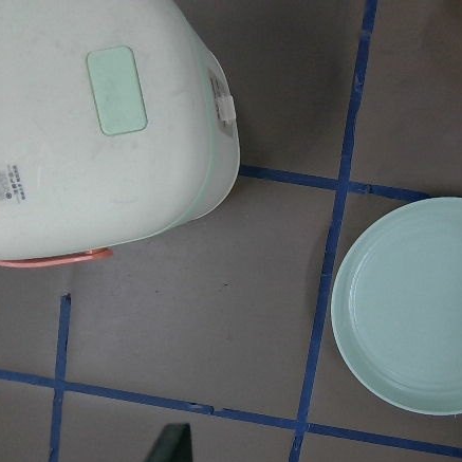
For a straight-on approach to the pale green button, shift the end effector 113 millimetres to the left and 145 millimetres up.
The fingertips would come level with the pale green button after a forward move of 119 millimetres.
